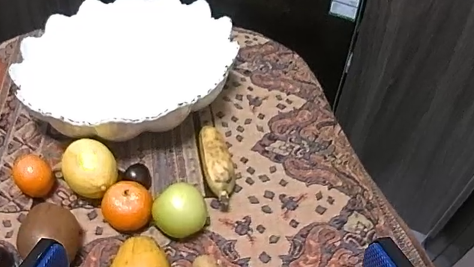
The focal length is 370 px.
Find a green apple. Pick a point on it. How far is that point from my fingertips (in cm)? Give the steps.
Where the fingertips would meet: at (217, 236), depth ≈ 12.9 cm
Green apple: at (180, 208), depth ≈ 31.1 cm
Ahead = object depth - fingertip depth = 31.1 - 12.9 = 18.2 cm
Right of the fingertips ≈ -3.0 cm
Down from the fingertips ≈ 2.7 cm
Straight-line distance = sqrt(ahead^2 + right^2 + down^2) = sqrt(18.2^2 + (-3.0)^2 + 2.7^2) = 18.6 cm
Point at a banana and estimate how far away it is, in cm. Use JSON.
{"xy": [215, 162], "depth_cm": 36.5}
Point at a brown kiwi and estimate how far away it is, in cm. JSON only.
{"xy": [47, 228], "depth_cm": 28.3}
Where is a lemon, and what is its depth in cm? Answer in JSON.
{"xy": [89, 166], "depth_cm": 33.0}
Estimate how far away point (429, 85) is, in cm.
54.2
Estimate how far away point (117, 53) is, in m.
0.518
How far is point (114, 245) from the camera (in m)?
0.323
